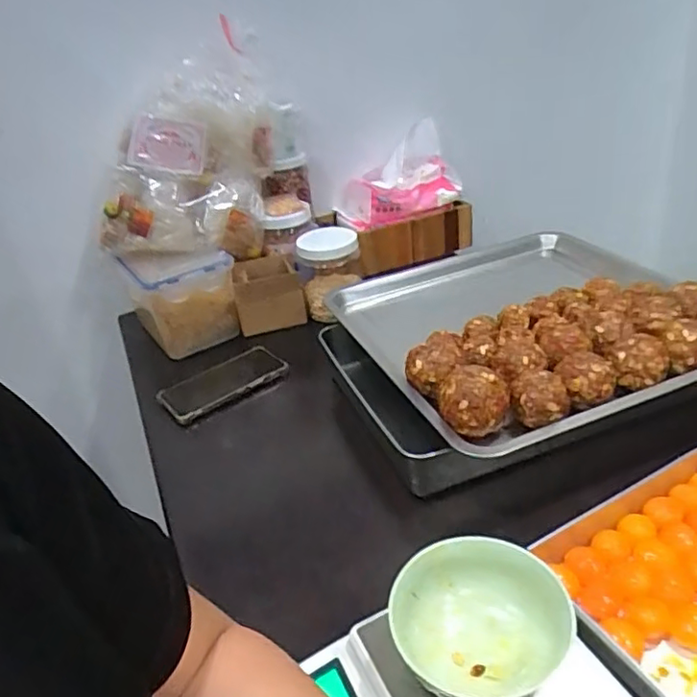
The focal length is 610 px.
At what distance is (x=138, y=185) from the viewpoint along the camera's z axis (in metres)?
0.90

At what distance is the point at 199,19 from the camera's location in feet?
3.16

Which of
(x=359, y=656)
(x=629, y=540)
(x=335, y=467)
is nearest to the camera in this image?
(x=359, y=656)

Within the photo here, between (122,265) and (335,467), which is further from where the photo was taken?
(335,467)

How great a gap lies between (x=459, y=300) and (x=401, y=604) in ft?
1.66

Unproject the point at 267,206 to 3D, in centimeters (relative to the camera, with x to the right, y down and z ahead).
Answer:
(-12.9, -22.5, 96.2)

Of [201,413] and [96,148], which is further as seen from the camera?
[96,148]

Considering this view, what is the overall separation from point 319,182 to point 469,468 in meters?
0.73

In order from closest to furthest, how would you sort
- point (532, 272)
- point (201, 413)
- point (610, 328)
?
1. point (610, 328)
2. point (201, 413)
3. point (532, 272)

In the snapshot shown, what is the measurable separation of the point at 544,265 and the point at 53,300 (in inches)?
29.95

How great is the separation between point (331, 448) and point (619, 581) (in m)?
0.65

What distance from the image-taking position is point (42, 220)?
3.045ft

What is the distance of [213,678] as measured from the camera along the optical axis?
316 millimetres

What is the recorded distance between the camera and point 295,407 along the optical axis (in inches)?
42.57

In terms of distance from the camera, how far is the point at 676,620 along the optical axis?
450 millimetres

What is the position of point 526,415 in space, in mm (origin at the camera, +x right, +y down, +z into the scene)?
(164, 62, 558)

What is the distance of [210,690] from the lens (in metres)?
0.31

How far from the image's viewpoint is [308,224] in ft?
3.27

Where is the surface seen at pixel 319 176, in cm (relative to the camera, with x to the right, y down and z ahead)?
(-5.6, -32.7, 115.0)

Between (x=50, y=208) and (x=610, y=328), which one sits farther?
(x=50, y=208)

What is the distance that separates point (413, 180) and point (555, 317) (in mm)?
561

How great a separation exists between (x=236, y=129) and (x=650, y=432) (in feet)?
2.30

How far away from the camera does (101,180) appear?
908 millimetres
